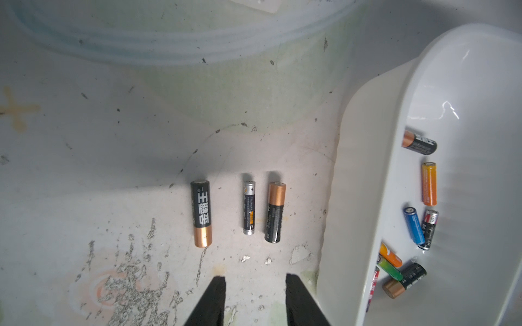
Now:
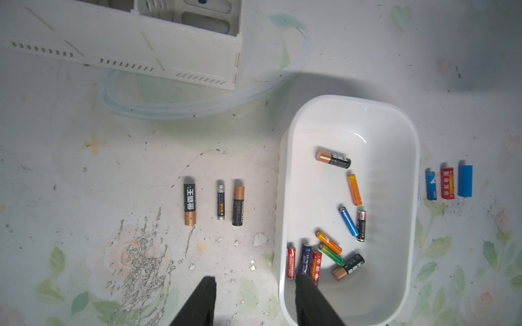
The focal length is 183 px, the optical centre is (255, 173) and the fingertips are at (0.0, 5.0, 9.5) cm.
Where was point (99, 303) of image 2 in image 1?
out of view
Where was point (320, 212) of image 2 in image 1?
[386, 217]
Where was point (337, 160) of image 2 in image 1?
[421, 143]
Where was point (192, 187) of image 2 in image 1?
[206, 189]
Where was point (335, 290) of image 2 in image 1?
[387, 308]
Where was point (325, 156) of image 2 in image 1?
[407, 137]
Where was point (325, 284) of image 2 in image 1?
[375, 303]
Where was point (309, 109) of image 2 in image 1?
[438, 54]
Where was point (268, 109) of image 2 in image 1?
[327, 55]
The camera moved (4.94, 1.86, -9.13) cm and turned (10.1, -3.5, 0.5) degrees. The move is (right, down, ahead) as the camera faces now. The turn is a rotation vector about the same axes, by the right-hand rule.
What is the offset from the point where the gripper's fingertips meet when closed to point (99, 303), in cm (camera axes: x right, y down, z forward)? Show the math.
Match in image 1: out of view, so can't triangulate
Depth ≈ 22.2 cm
Right of the camera ≈ -19.0 cm
Down from the camera ≈ 14.7 cm
From the fingertips = (right, down, depth) - fingertips = (-19.0, 14.7, 22.2) - (0.0, 5.0, 9.5) = (-19.0, 9.7, 12.7) cm
Between the fingers? no
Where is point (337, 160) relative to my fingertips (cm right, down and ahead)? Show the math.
Match in image 1: (421, 143)
Lens distortion: small
Without the rotation = (421, 143) rotated by (-10.1, 3.5, -0.5) degrees = (440, 173)
Disparity in x = 440 - 337 = 103 px
Pixels from centre = 440 - 255 = 185 px
Depth = (focal length × move right - pixels from centre × move ahead) / disparity = (183 × 4.94 - 185 × (-9.13)) / 103 = (904.02 - (-1689.05)) / 103 = 2593.07 / 103 = 25.2 cm
Right of the camera = (x - centre x) × depth / focal length = (337 - 255) × 25.2 / 183 = 11.3 cm
Down from the camera = (y - centre y) × depth / focal length = (160 - 173) × 25.2 / 183 = -1.8 cm
From the fingertips = (right, down, depth) - fingertips = (11.3, -1.8, 25.2) - (0.0, 5.0, 9.5) = (11.3, -6.8, 15.7) cm
Between the fingers? no
